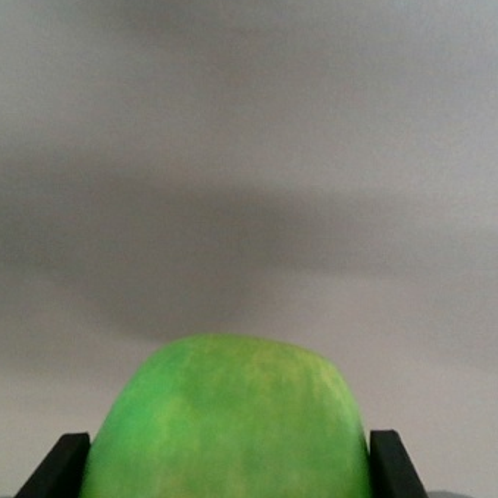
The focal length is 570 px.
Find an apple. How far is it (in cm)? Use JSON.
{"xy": [226, 481], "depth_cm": 11.7}
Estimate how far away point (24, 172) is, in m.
0.248
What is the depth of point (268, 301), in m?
0.275
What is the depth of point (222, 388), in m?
0.133
